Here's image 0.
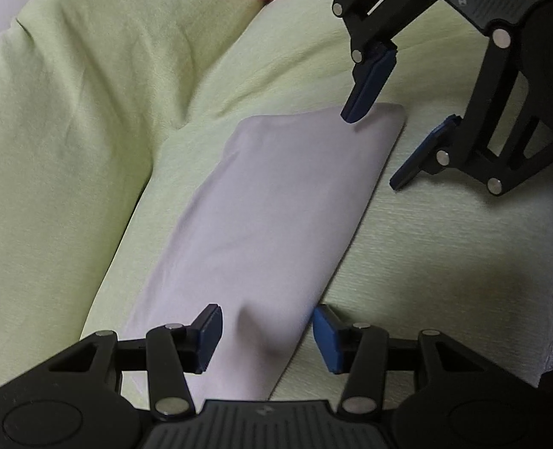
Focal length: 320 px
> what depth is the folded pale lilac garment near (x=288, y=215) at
From the viewpoint of this photo, the folded pale lilac garment near (x=288, y=215) is 22.4 centimetres away.
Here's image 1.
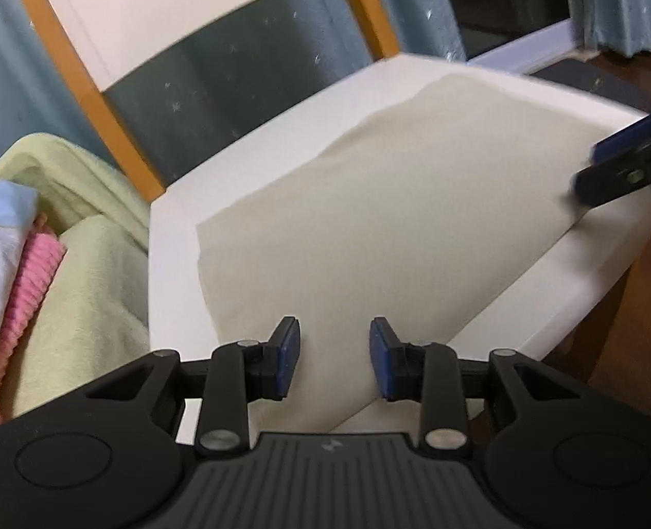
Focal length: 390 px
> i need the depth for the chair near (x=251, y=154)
The estimated depth of the chair near (x=251, y=154) from the camera is 38.8 centimetres.
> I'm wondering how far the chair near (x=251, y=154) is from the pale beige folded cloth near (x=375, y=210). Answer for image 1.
The pale beige folded cloth near (x=375, y=210) and the chair near (x=251, y=154) are 21.5 centimetres apart.
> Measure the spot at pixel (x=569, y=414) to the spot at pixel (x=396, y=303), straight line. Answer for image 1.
The distance of the spot at pixel (x=569, y=414) from the spot at pixel (x=396, y=303) is about 11.7 centimetres.
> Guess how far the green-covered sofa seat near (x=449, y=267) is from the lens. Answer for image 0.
Looking through the camera, the green-covered sofa seat near (x=449, y=267) is about 13.8 centimetres away.
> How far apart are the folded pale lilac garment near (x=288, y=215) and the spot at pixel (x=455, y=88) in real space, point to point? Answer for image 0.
Measured in 3D, the distance from the folded pale lilac garment near (x=288, y=215) to the spot at pixel (x=455, y=88) is 15.3 centimetres.
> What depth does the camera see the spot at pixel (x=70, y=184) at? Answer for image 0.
Seen from the camera, the spot at pixel (x=70, y=184) lies at a depth of 50.9 centimetres.
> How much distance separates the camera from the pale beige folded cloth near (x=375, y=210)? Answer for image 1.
The range from the camera to the pale beige folded cloth near (x=375, y=210) is 22.1 centimetres.
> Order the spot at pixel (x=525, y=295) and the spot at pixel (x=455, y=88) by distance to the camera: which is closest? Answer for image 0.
Between the spot at pixel (x=525, y=295) and the spot at pixel (x=455, y=88), the one closer to the camera is the spot at pixel (x=525, y=295).
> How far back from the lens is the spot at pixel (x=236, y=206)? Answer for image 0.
The depth of the spot at pixel (x=236, y=206) is 27.0 centimetres.
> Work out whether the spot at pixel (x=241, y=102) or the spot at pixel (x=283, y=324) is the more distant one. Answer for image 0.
Between the spot at pixel (x=241, y=102) and the spot at pixel (x=283, y=324), the greater distance from the camera belongs to the spot at pixel (x=241, y=102).
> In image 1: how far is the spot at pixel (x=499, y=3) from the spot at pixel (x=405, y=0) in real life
In the real scene, the spot at pixel (x=405, y=0) and the spot at pixel (x=499, y=3) are separated by 63.4 centimetres, point to point.
